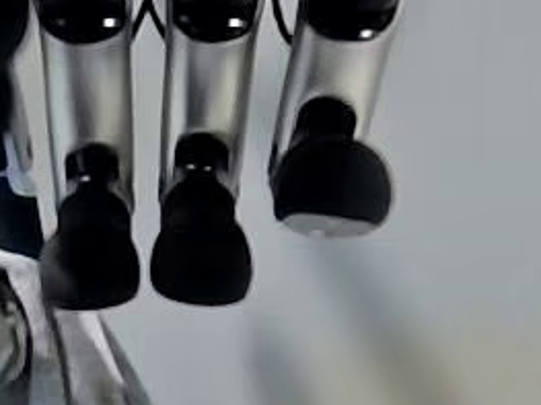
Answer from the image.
Comparing the surface at (x=389, y=336) with the surface at (x=361, y=95), the object at greater depth is the surface at (x=389, y=336).
The range from the camera to the surface at (x=476, y=332) is 0.415 meters.
From the viewpoint of this photo, the surface at (x=406, y=385) is 0.428 meters away.
The surface at (x=58, y=262) lies at roughly 0.120 meters from the camera.
The vector from the surface at (x=476, y=332) to the surface at (x=406, y=385) has a length of 0.054 meters.
distance from the surface at (x=58, y=262) to the surface at (x=389, y=336) is roughly 0.352 meters
